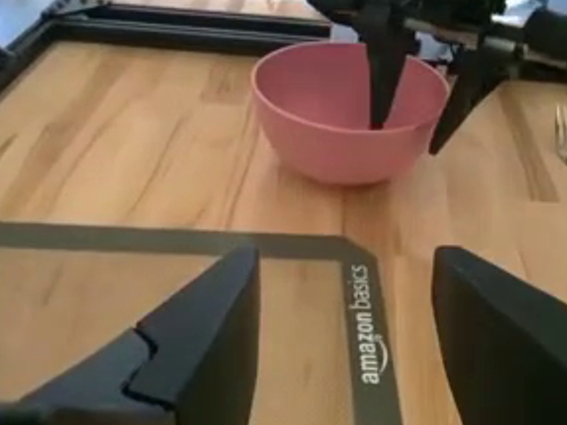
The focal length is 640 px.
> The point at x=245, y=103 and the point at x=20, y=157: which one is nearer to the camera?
The point at x=20, y=157.
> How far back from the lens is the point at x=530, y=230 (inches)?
18.4 inches.
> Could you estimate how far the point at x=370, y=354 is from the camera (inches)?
14.7 inches.
